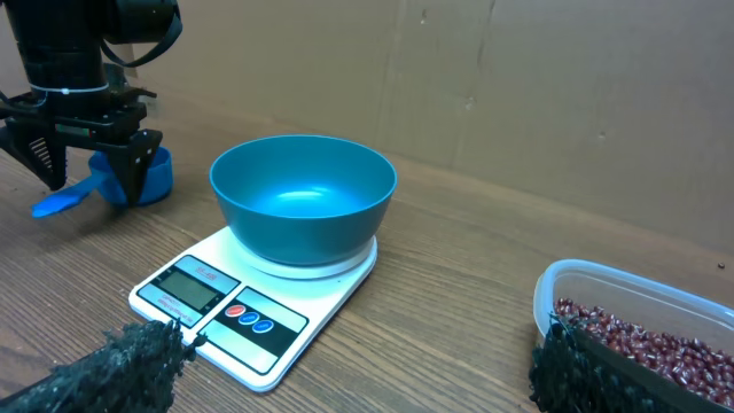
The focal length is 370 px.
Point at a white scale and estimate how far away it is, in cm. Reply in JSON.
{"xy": [260, 304], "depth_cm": 30.5}
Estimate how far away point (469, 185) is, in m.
0.593
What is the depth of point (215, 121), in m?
0.728
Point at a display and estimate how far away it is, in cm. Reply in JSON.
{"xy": [179, 285], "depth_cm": 31.6}
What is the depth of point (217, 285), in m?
0.318
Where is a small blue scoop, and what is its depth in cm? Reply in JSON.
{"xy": [67, 199], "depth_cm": 35.9}
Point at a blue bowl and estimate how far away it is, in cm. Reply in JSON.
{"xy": [304, 187], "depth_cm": 42.0}
